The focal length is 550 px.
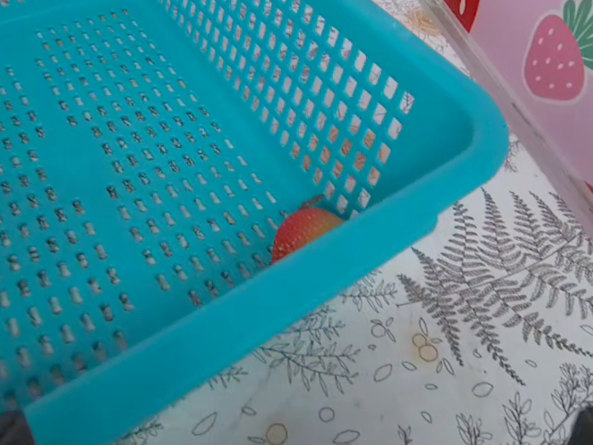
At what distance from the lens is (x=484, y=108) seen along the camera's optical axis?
20.7 centimetres

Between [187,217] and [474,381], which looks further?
[187,217]

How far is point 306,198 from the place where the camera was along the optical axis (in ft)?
0.989

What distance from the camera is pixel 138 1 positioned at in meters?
0.399

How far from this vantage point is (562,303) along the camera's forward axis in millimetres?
290

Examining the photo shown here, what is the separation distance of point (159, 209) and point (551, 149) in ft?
1.001

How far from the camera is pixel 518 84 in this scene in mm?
451

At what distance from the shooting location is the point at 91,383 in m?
0.133

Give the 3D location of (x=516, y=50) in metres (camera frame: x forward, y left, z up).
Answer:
(0.442, -0.185, 0.136)

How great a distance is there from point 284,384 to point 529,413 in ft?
0.356

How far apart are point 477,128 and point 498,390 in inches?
4.73

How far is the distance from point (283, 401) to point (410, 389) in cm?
5.7

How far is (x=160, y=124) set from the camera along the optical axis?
1.086ft

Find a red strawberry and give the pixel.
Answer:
(305,229)

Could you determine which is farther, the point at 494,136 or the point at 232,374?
the point at 232,374

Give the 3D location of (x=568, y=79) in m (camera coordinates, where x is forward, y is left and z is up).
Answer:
(0.394, -0.202, 0.100)

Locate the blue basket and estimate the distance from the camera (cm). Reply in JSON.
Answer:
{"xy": [273, 32], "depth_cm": 29.3}

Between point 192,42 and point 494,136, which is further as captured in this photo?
point 192,42

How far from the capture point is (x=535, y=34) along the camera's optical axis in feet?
1.366
